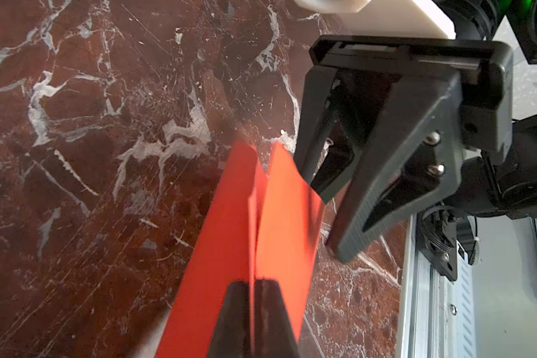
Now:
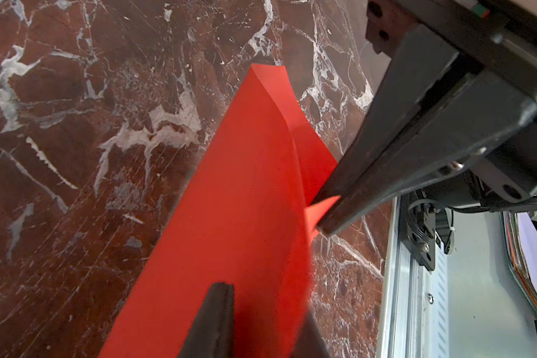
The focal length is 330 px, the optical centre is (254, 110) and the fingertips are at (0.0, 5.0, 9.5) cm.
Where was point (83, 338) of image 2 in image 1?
[104, 330]
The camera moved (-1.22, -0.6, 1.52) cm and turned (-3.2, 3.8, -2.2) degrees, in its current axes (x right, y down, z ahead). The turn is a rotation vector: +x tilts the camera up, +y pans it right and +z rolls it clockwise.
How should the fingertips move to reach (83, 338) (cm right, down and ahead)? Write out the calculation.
Match in image 1: (104, 330)
Lens distortion: small
Without the rotation = (104, 330) rotated by (3.2, -3.8, 2.2) degrees = (74, 305)
Disparity in y = 305 − 338 = -33 px
Pixels from centre = 305 − 110 = 195 px
Depth = (focal length × move down − pixels from centre × move ahead) ÷ disparity = (330 × (-0.6) − 195 × 1.52) ÷ (-33) = (-198 − 296.4) ÷ (-33) = -494.4 ÷ (-33) = 15.0 cm
Right of the camera ≈ -7.8 cm
Down from the camera ≈ 9.7 cm
From the fingertips = (right, down, depth) − fingertips = (-7.8, 9.7, 15.0) − (0.0, 5.0, 9.5) = (-7.8, 4.7, 5.5) cm
Between the fingers? no
